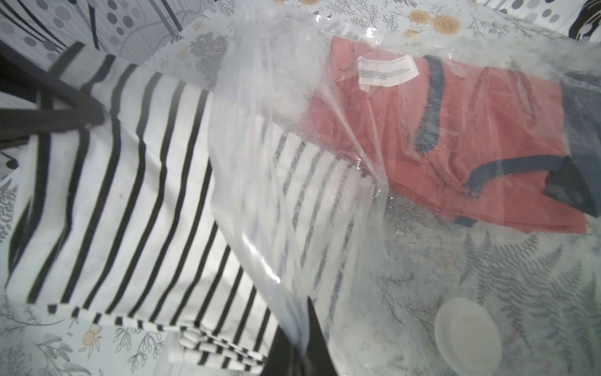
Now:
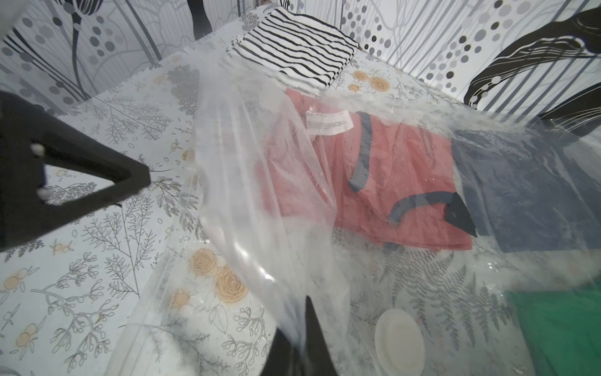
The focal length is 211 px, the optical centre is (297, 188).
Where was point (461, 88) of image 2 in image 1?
[566, 15]
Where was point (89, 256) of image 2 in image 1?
hidden
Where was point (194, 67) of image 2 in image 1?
[217, 34]
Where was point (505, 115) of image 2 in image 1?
out of view
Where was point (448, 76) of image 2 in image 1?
[547, 1]
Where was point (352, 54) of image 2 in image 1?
out of view
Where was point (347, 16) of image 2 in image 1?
out of view
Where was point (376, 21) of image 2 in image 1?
out of view
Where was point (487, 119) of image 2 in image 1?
out of view
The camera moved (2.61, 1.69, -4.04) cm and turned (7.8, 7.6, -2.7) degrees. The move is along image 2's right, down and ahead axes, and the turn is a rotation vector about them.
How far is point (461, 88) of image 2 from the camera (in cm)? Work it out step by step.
In image 1: (566, 15)
Lens distortion: small, but non-square pixels can throw off triangulation
Depth ≈ 42.2 cm
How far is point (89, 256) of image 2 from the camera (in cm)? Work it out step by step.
In image 1: hidden, so can't triangulate
Depth ≈ 22.8 cm
